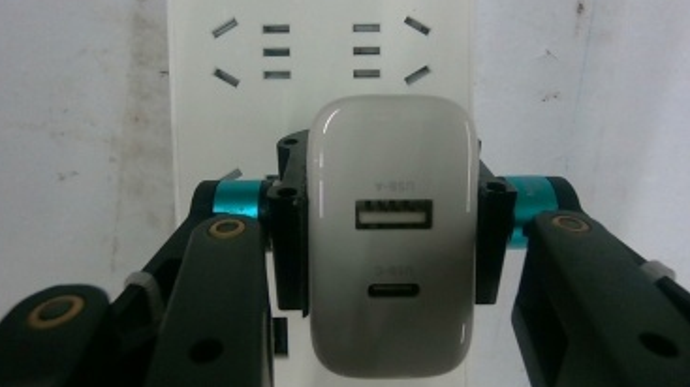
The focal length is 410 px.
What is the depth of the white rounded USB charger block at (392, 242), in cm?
7.6
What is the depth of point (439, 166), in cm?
7.1
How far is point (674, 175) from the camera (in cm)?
14.7
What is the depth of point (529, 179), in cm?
8.1
